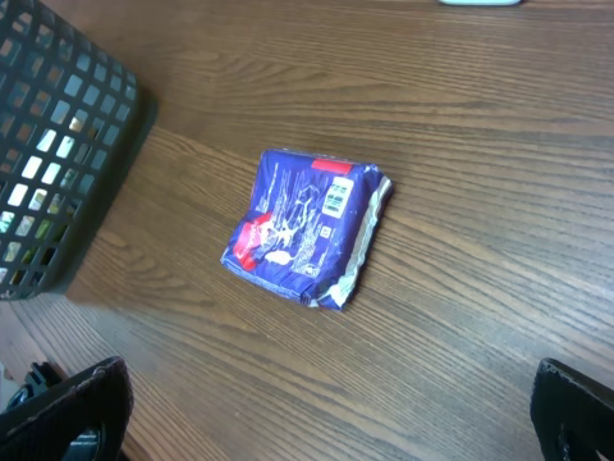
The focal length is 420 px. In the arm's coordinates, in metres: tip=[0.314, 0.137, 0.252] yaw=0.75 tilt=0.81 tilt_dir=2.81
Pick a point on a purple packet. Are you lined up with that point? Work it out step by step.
Purple packet: pixel (302, 234)
Spot straight below the gripper: (481, 352)
Gap right in the picture ≈ -0.130 m
Gap up in the picture ≈ 0.097 m
Picture right, in the arm's axes = (cos(yaw), sin(yaw)) = (cos(0.75), sin(0.75)) = (0.732, 0.682)
Picture up, in the arm's axes = (-sin(yaw), cos(yaw)) = (-0.682, 0.732)
Move = gap right · picture right + gap up · picture up = -0.130 · (0.732, 0.682) + 0.097 · (-0.682, 0.732) = (-0.161, -0.018) m
Target = tip + move = (0.314, 0.137) + (-0.161, -0.018) = (0.153, 0.119) m
Length of the move = √((-0.161)² + (-0.018)²) = 0.162 m
Lined up (within 0.02 m)? 0.162 ≥ 0.02, so no
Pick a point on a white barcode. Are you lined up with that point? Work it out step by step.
White barcode: pixel (337, 197)
Spot straight below the gripper: (481, 352)
Gap right in the picture ≈ -0.097 m
Gap up in the picture ≈ 0.125 m
Picture right, in the arm's axes = (cos(yaw), sin(yaw)) = (cos(0.75), sin(0.75)) = (0.732, 0.682)
Picture up, in the arm's axes = (-sin(yaw), cos(yaw)) = (-0.682, 0.732)
Move = gap right · picture right + gap up · picture up = -0.097 · (0.732, 0.682) + 0.125 · (-0.682, 0.732) = (-0.156, 0.025) m
Target = tip + move = (0.314, 0.137) + (-0.156, 0.025) = (0.158, 0.162) m
Length of the move = √((-0.156)² + 0.025²) = 0.158 m
Lined up (within 0.02 m)? 0.158 ≥ 0.02, so no
